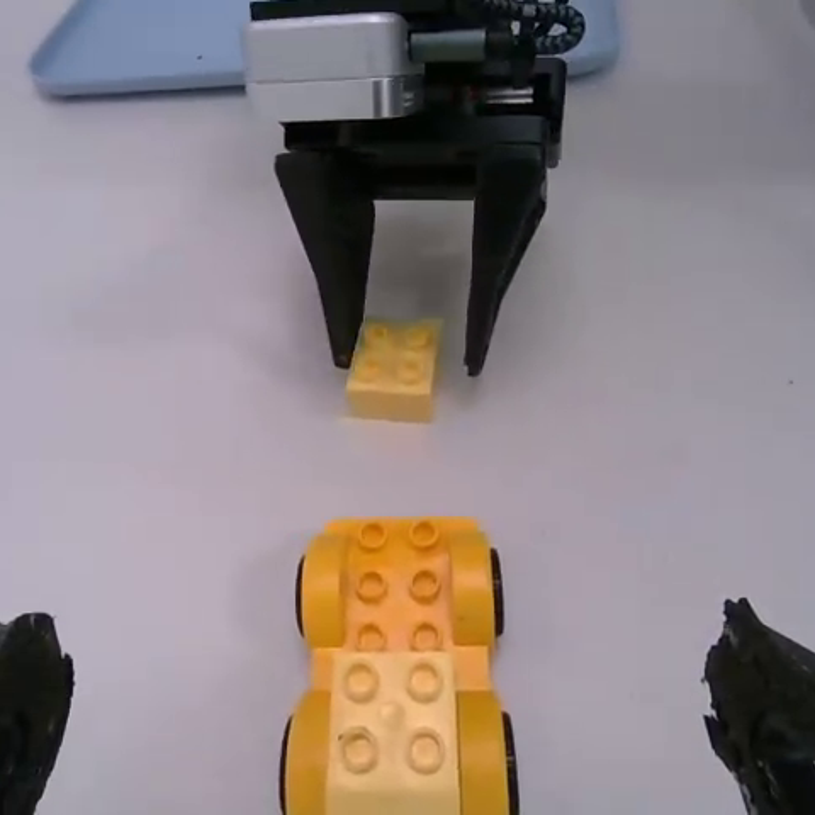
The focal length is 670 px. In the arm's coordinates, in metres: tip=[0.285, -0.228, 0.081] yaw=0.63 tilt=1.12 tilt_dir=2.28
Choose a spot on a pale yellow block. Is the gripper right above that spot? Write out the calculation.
Pale yellow block: pixel (399, 768)
Going straight down, the gripper lands at: (438, 760)
Offset right in the image ≈ -0.009 m
Offset up in the image ≈ -0.002 m
Image right, in the arm's axes = (cos(yaw), sin(yaw)) = (cos(0.63), sin(0.63)) = (0.808, 0.589)
Image up, in the arm's axes = (-sin(yaw), cos(yaw)) = (-0.589, 0.808)
Move = offset right × image right + offset up × image up = -0.009 × (0.808, 0.589) + (-0.002) × (-0.589, 0.808) = (-0.006, -0.007) m
Target = tip + move = (0.285, -0.228) + (-0.006, -0.007) = (0.279, -0.235) m
Distance to move = √((-0.006)² + (-0.007)²) = 0.009 m
Lined up (within 0.02 m)? 0.009 < 0.02, so yes
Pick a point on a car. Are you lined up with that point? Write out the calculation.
Car: pixel (396, 680)
Going straight down, the gripper lands at: (438, 760)
Offset right in the image ≈ -0.009 m
Offset up in the image ≈ 0.019 m
Image right, in the arm's axes = (cos(yaw), sin(yaw)) = (cos(0.63), sin(0.63)) = (0.808, 0.589)
Image up, in the arm's axes = (-sin(yaw), cos(yaw)) = (-0.589, 0.808)
Move = offset right × image right + offset up × image up = -0.009 × (0.808, 0.589) + 0.019 × (-0.589, 0.808) = (-0.018, 0.010) m
Target = tip + move = (0.285, -0.228) + (-0.018, 0.010) = (0.267, -0.218) m
Distance to move = √((-0.018)² + 0.010²) = 0.021 m
Lined up (within 0.02 m)? 0.021 ≥ 0.02, so no
